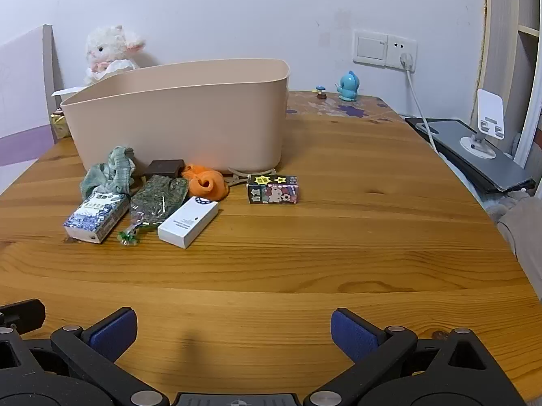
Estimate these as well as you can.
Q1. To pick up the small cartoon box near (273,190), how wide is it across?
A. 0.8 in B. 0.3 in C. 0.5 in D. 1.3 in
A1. D

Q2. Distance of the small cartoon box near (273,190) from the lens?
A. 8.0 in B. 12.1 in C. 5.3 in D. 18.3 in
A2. B

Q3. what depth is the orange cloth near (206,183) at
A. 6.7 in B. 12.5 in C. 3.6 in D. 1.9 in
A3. B

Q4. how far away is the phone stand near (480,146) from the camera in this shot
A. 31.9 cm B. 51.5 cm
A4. B

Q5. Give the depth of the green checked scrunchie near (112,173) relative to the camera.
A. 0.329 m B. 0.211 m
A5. A

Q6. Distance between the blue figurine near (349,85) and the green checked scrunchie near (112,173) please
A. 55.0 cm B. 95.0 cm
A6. A

